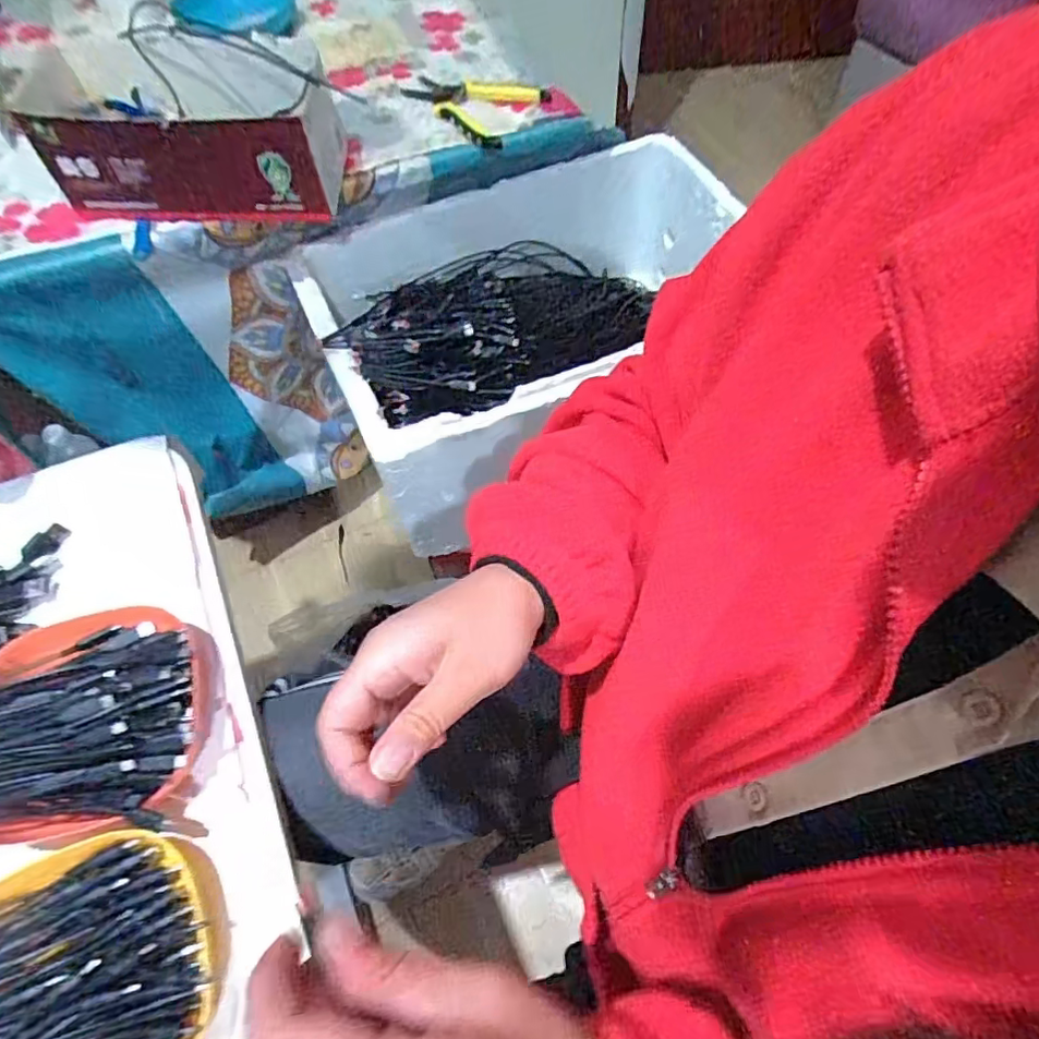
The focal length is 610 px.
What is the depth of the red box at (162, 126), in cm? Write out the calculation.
Edges: (5, 111), (340, 116)
True size across the line of sight ≈ 31.9 cm
Apparent size = √((340 - 5)² + (116 - 111)²) = 335 px
Depth = focal length · true size / apparent size = 610 · 31.9 / 335 = 58.1 cm
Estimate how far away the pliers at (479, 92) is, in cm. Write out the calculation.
Edges: (400, 90), (552, 101)
True size across the line of sight ≈ 17.7 cm
Apparent size = √((552 - 400)² + (101 - 90)²) = 152 px
Depth = focal length · true size / apparent size = 610 · 17.7 / 152 = 71.0 cm
